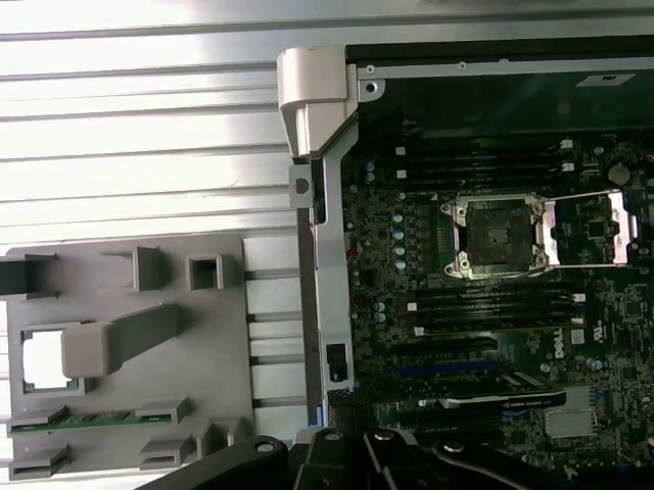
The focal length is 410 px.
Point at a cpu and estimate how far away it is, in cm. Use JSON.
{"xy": [46, 359], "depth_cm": 35.2}
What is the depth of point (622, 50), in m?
0.217
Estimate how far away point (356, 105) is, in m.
0.217
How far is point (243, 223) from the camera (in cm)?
38.2
